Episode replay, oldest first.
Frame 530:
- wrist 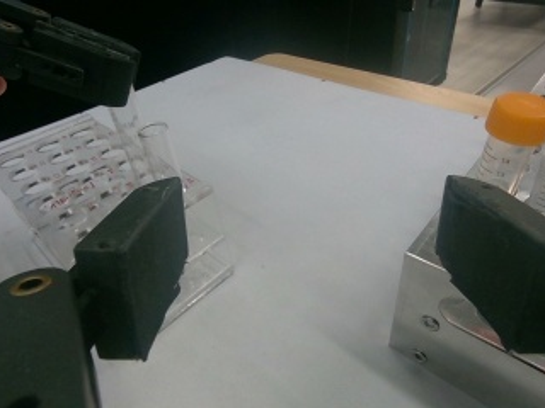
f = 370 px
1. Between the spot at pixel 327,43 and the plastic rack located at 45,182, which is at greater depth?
The spot at pixel 327,43 is the more distant one.
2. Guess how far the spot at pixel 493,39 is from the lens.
The depth is 265.2cm.
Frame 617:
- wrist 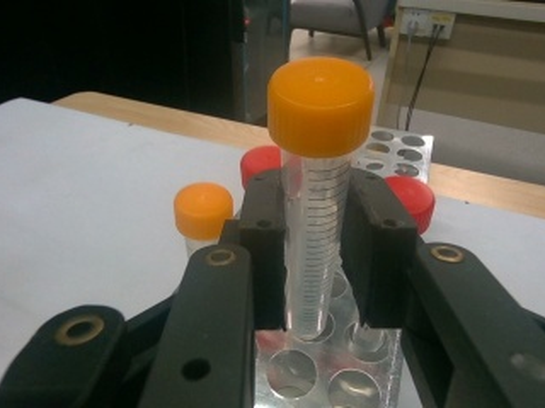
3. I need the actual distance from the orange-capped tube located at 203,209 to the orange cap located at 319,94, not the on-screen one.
About 7.6cm apart.
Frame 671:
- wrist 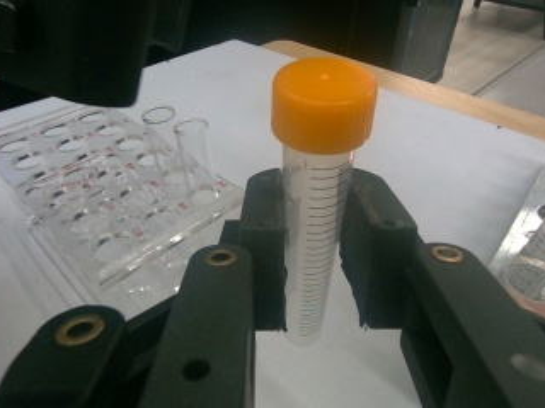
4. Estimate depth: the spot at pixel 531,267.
About 14.1cm.
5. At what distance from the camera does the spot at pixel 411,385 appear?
Estimated at 17.9cm.
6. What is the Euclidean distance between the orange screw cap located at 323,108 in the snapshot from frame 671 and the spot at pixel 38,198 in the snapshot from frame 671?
Somewhere around 18.3cm.
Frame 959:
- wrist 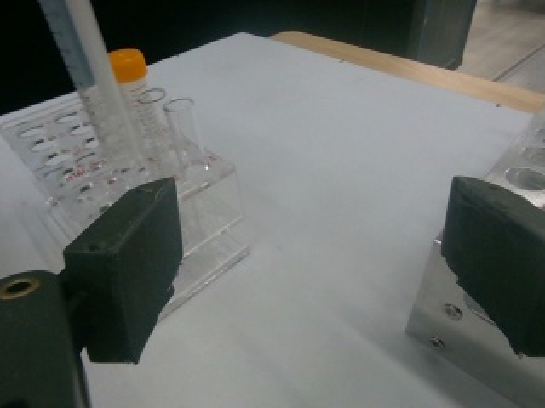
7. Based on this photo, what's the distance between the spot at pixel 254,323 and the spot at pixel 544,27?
My estimate is 324.2cm.
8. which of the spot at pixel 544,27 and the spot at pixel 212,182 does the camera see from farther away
The spot at pixel 544,27 is further.
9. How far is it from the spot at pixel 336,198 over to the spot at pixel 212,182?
11.9cm or so.
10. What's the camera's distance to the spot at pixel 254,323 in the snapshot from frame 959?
About 20.8cm.
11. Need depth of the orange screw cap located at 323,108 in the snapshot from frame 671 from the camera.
Maybe 5.9cm.
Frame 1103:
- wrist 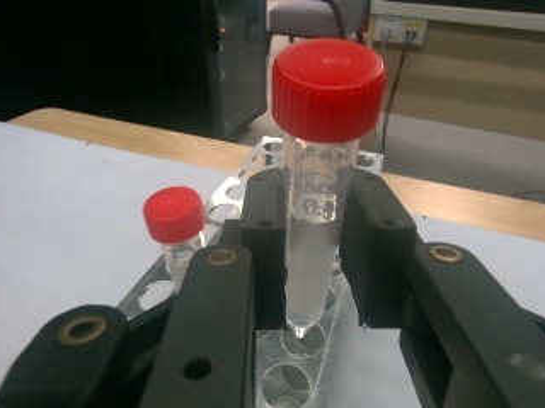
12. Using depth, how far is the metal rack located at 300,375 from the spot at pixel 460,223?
I get 26.0cm.
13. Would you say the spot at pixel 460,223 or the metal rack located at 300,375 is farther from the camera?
It would be the spot at pixel 460,223.
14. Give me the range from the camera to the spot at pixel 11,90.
It's roughly 104.9cm from the lens.
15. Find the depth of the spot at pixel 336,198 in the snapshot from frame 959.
Estimated at 28.2cm.
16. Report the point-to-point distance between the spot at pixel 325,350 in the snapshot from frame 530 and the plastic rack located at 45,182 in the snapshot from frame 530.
Around 19.6cm, point to point.
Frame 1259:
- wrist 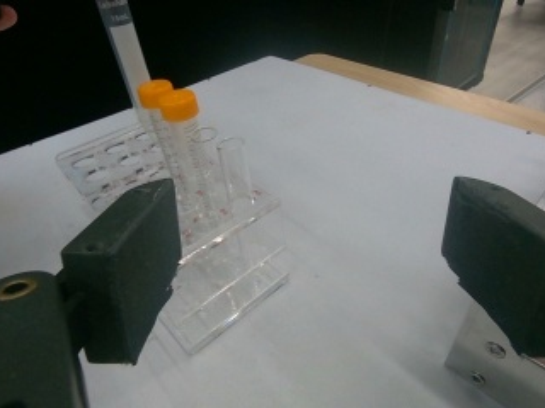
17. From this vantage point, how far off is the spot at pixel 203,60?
Around 96.7cm.
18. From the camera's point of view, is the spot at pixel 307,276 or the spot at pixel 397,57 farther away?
The spot at pixel 397,57 lies farther out.
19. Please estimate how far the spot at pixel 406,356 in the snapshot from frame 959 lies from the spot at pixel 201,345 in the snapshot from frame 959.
Close to 10.7cm.
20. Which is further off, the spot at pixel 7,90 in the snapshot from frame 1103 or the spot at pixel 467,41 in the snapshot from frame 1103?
The spot at pixel 467,41 in the snapshot from frame 1103 lies farther out.
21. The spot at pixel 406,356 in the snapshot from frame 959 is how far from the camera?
Roughly 18.7cm.
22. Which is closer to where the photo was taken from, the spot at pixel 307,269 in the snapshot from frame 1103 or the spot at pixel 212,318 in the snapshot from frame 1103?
Should be the spot at pixel 212,318 in the snapshot from frame 1103.
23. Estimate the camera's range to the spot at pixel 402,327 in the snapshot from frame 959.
I'd say 19.9cm.
